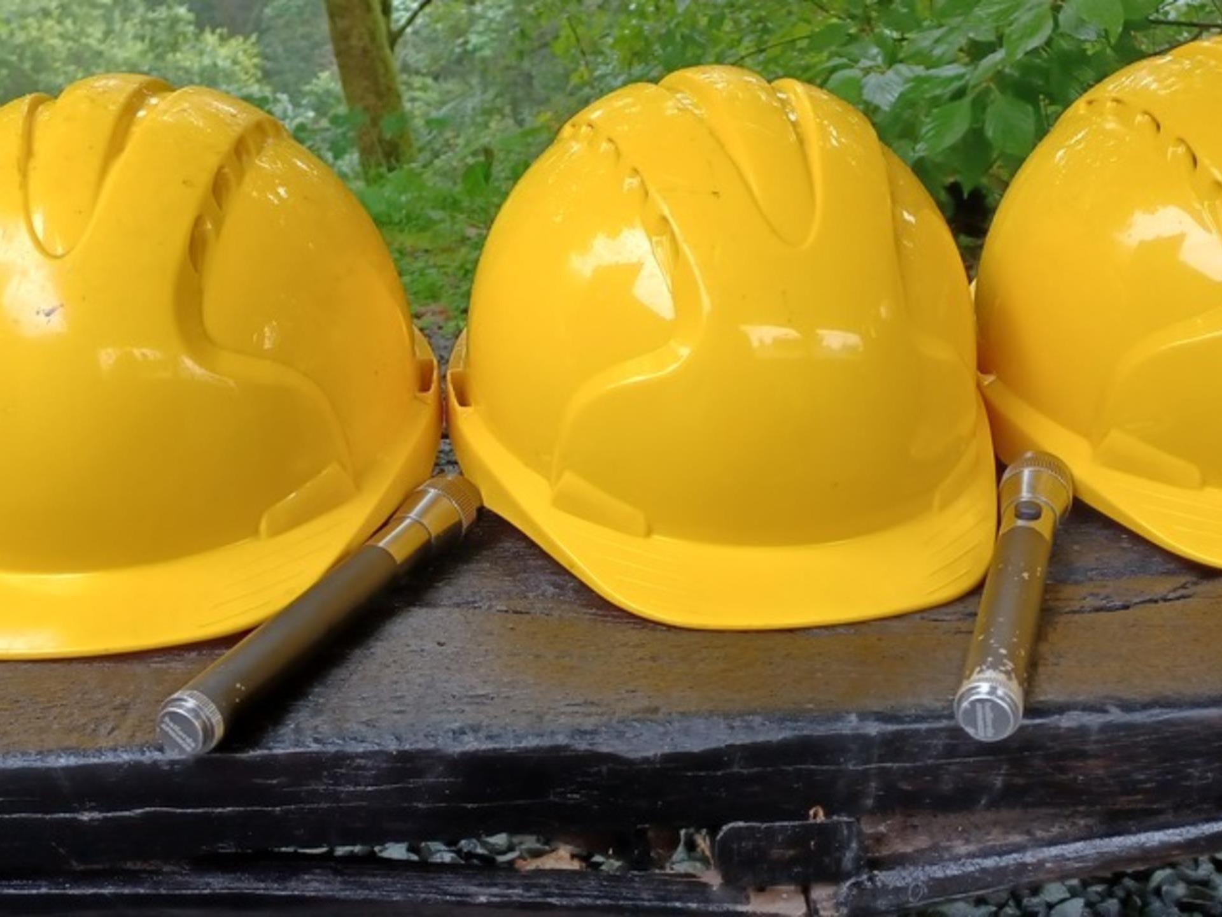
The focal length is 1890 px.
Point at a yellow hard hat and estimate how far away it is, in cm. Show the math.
Position in the image: (727, 361)
Endpoints: (571, 121), (888, 611)
Apparent size = √((888 - 571)² + (611 - 121)²) = 584 px
True size ≈ 23.6 cm
Distance from the camera = focal length · true size / apparent size = 1890 · 23.6 / 584 = 76.4 cm
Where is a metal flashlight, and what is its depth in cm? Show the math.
Position in the image: (316, 616)
Endpoints: (161, 744), (472, 484)
Apparent size = √((472 - 161)² + (744 - 484)²) = 405 px
True size ≈ 15.7 cm
Distance from the camera = focal length · true size / apparent size = 1890 · 15.7 / 405 = 73.3 cm
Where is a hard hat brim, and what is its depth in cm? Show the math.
Position in the image: (746, 571)
Endpoints: (487, 503), (980, 576)
Apparent size = √((980 - 487)² + (576 - 503)²) = 498 px
True size ≈ 20.3 cm
Distance from the camera = focal length · true size / apparent size = 1890 · 20.3 / 498 = 77.0 cm
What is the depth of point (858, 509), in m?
0.770
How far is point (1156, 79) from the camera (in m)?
0.820
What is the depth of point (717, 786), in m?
0.694
